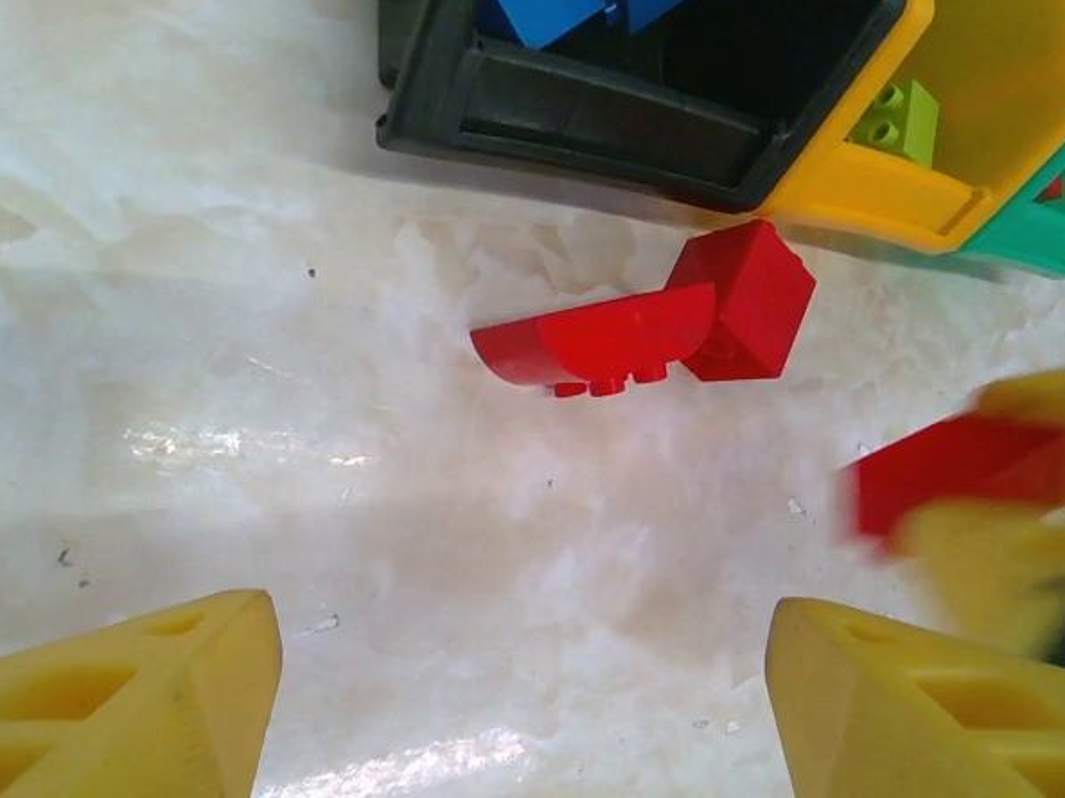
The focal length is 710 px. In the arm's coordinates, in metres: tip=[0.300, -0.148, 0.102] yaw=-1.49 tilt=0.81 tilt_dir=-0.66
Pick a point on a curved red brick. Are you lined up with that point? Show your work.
Curved red brick: at (593, 336)
Where the gripper would land if lowered vertically: (305, 549)
Gap right in the image ≈ 0.059 m
Gap up in the image ≈ 0.052 m
Image right, in the arm's axes = (cos(yaw), sin(yaw)) = (cos(-1.49), sin(-1.49)) = (0.081, -0.997)
Image up, in the arm's axes = (-sin(yaw), cos(yaw)) = (0.997, 0.081)
Move = gap right × image right + gap up × image up = 0.059 × (0.081, -0.997) + 0.052 × (0.997, 0.081) = (0.057, -0.055) m
Target = tip + move = (0.300, -0.148) + (0.057, -0.055) = (0.357, -0.203) m
Length of the move = √(0.057² + (-0.055)²) = 0.079 m
Lined up (within 0.02 m)? 0.079 ≥ 0.02, so no
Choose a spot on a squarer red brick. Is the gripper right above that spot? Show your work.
Squarer red brick: at (746, 301)
Where the gripper would land if lowered vertically: (305, 549)
Gap right in the image ≈ 0.117 m
Gap up in the image ≈ 0.068 m
Image right, in the arm's axes = (cos(yaw), sin(yaw)) = (cos(-1.49), sin(-1.49)) = (0.081, -0.997)
Image up, in the arm's axes = (-sin(yaw), cos(yaw)) = (0.997, 0.081)
Move = gap right × image right + gap up × image up = 0.117 × (0.081, -0.997) + 0.068 × (0.997, 0.081) = (0.077, -0.111) m
Target = tip + move = (0.300, -0.148) + (0.077, -0.111) = (0.377, -0.259) m
Length of the move = √(0.077² + (-0.111)²) = 0.135 m
Lined up (within 0.02 m)? 0.135 ≥ 0.02, so no
